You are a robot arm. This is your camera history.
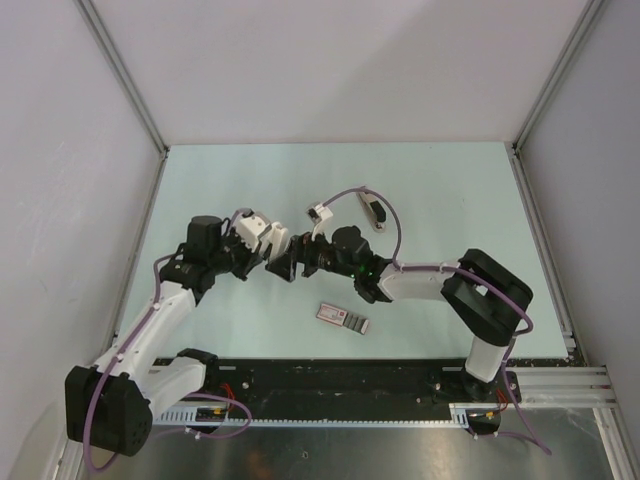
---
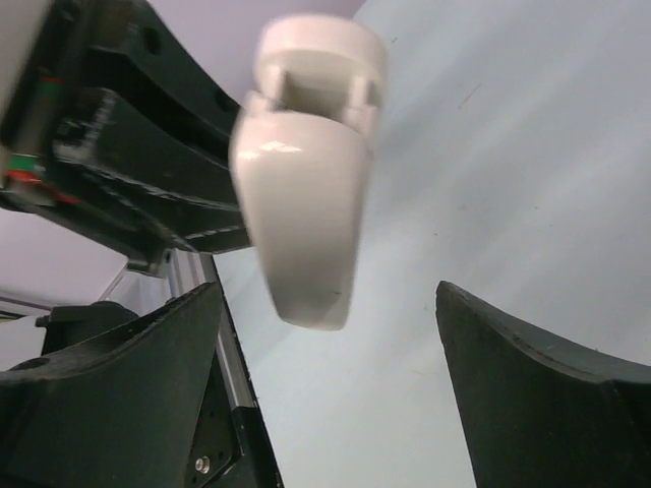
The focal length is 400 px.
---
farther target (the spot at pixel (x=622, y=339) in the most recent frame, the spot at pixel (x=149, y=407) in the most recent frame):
spot at pixel (x=622, y=339) in the most recent frame
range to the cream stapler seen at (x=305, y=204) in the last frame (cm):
8.3
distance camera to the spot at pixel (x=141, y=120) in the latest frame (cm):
12.3
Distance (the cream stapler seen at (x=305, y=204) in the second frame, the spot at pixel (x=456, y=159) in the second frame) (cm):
26.1
